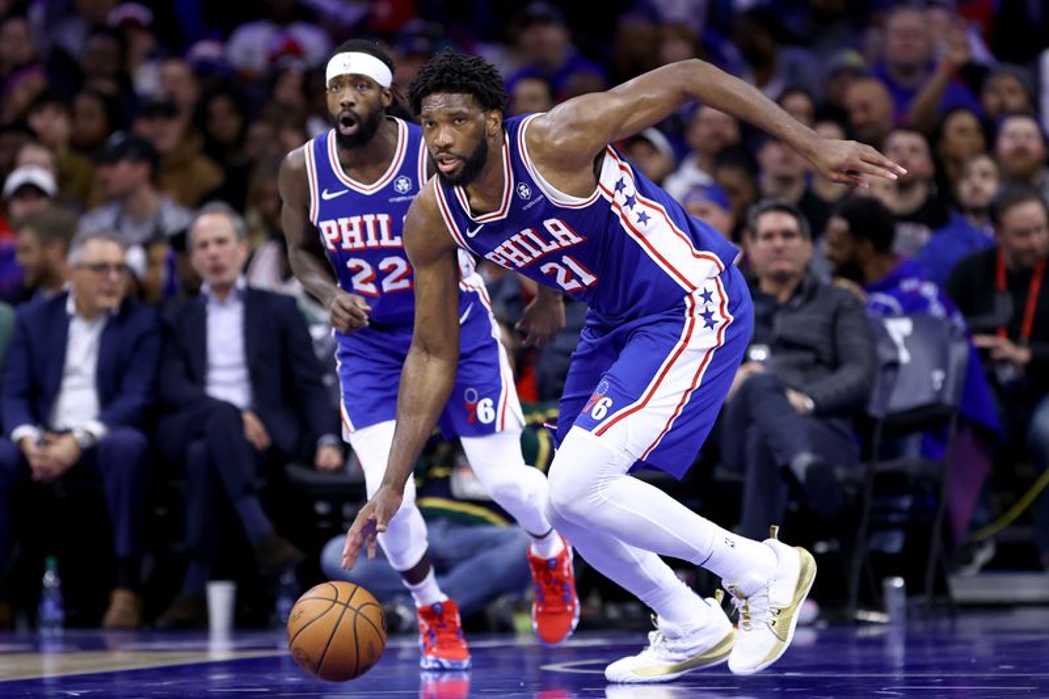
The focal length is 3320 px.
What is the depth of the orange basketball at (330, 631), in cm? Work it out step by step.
Edge pixels: (336, 580), (336, 681)
Actual size ≈ 29.8 cm
Size in pixels = 681 - 580 = 101 px
Distance from the camera = focal length × actual size / size in pixels = 3320 × 29.8 / 101 = 979.6 cm
